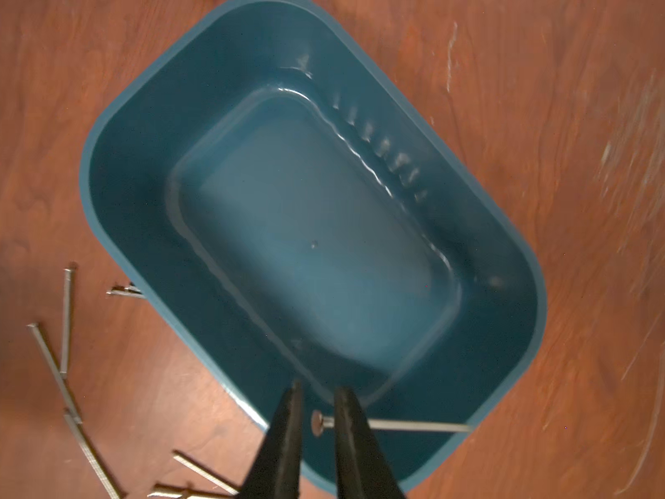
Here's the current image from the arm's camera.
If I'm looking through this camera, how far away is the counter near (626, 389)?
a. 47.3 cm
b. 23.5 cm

b.

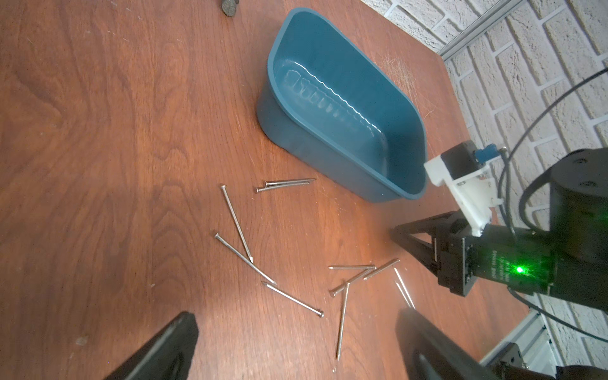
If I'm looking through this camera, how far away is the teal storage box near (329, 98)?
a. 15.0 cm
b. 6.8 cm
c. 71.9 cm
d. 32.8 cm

d.

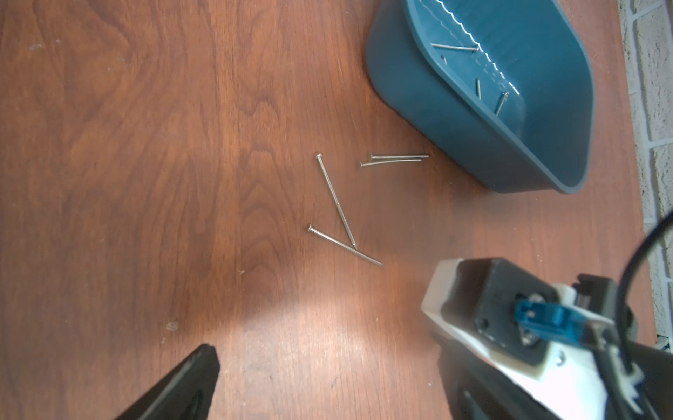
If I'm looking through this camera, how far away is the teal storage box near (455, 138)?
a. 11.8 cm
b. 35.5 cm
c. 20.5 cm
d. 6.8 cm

c.

